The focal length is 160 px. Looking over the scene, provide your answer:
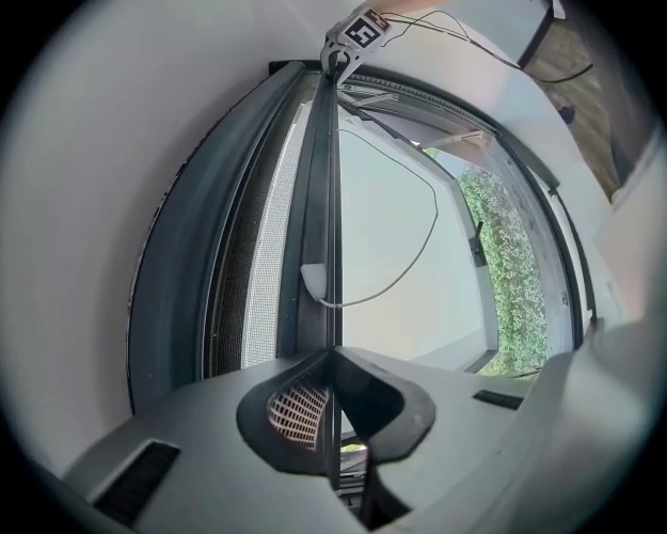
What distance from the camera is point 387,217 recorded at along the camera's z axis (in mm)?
354

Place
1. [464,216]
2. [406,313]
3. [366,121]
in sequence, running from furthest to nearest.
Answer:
[464,216] → [366,121] → [406,313]

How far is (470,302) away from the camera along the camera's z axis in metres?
0.435

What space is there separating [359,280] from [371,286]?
0.092ft

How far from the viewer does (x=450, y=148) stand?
0.532 m

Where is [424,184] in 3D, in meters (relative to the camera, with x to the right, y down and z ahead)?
(0.336, -0.307, 0.513)

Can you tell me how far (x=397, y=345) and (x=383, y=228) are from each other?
238 millimetres

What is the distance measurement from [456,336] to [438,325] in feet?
0.333

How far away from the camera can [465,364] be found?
0.328 metres

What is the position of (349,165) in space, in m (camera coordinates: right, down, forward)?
(0.039, -0.250, 0.354)

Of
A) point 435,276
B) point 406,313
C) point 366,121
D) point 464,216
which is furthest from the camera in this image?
point 464,216

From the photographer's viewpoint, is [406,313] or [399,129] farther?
[399,129]

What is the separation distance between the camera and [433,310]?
336mm

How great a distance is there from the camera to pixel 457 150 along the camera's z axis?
529 mm

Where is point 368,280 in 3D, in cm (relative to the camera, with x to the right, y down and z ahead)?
(6.2, 2.3, 27.7)

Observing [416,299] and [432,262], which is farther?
[432,262]

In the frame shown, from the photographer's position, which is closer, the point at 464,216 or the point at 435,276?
the point at 435,276

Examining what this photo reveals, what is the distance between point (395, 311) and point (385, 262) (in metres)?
0.096

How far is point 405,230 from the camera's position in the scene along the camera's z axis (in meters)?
0.368

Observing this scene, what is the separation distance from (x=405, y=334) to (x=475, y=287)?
44.9 cm

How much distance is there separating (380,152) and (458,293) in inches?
19.77

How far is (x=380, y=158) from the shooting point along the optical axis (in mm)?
429

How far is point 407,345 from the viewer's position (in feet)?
0.897
